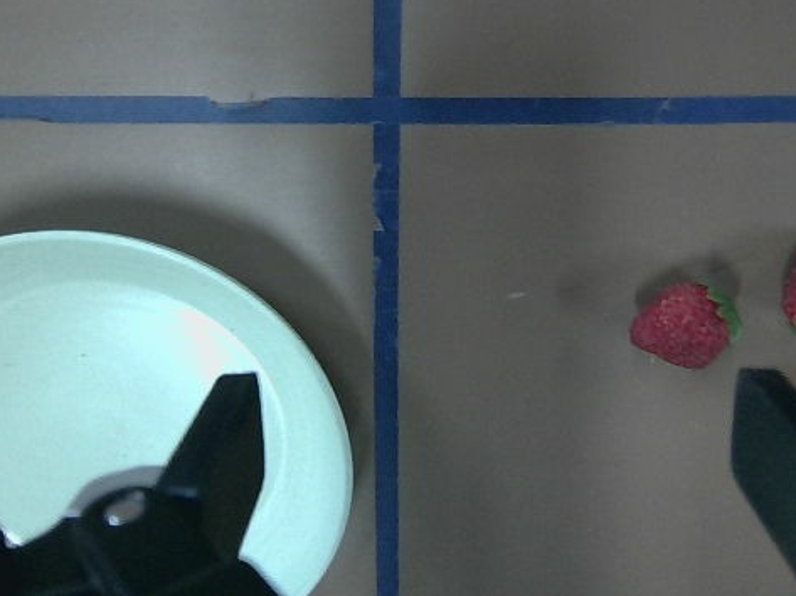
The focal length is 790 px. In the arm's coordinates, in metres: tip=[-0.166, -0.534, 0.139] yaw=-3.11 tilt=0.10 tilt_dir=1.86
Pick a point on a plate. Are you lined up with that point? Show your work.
Plate: pixel (58, 357)
Going straight down, the gripper lands at: (469, 198)
Gap right in the picture ≈ -0.159 m
Gap up in the picture ≈ -0.059 m
Picture right, in the arm's axes = (cos(yaw), sin(yaw)) = (cos(-3.11), sin(-3.11)) = (-1.000, -0.032)
Picture up, in the arm's axes = (-sin(yaw), cos(yaw)) = (0.032, -1.000)
Move = gap right × picture right + gap up × picture up = -0.159 × (-1.000, -0.032) + (-0.059) × (0.032, -1.000) = (0.157, 0.064) m
Goal = tip + move = (-0.166, -0.534) + (0.157, 0.064) = (-0.009, -0.470) m
Distance to move = √(0.157² + 0.064²) = 0.170 m
Lined up (within 0.02 m)? 0.170 ≥ 0.02, so no
